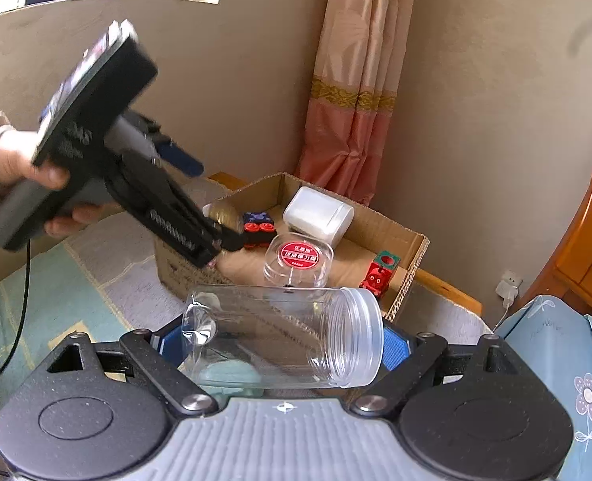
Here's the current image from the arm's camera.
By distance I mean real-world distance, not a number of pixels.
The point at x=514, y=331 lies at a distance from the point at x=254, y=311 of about 0.965 m.
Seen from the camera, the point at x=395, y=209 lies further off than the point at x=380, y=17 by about 0.565 m.
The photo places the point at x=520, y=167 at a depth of 0.756 m.
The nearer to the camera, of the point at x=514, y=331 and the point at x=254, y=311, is the point at x=254, y=311.
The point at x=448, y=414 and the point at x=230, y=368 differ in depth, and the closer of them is the point at x=448, y=414.
